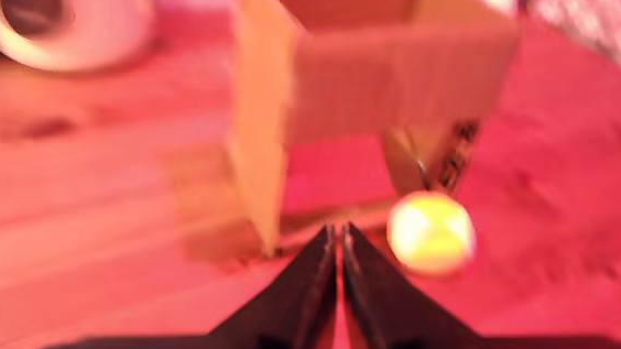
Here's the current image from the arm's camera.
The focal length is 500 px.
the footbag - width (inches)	2.4
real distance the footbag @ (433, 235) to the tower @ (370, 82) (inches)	4.9
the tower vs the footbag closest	tower
